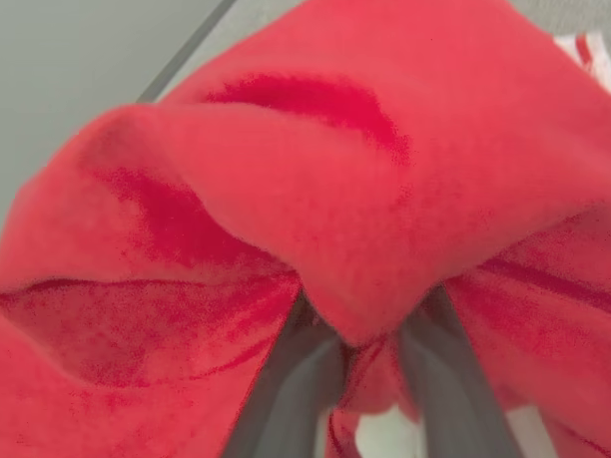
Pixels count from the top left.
Question: Could you estimate how far the spot at (29, 78) is from the camera? Reply in plain English.
Answer: Roughly 0.478 m.

Question: Given the spot at (151, 14) and the spot at (41, 12), return the one farther from the camera. Reply in plain English.
Answer: That's the spot at (151, 14).

Question: Compute the depth of the spot at (556, 17) in camera coordinates. Reply in plain English.
Answer: The camera is 0.210 m from the spot at (556, 17).

Question: what depth is the spot at (163, 34) at
Reply in plain English.
Answer: Approximately 0.573 m.

Question: the depth at the spot at (15, 52)? Reply in plain English.
Answer: Around 0.456 m.

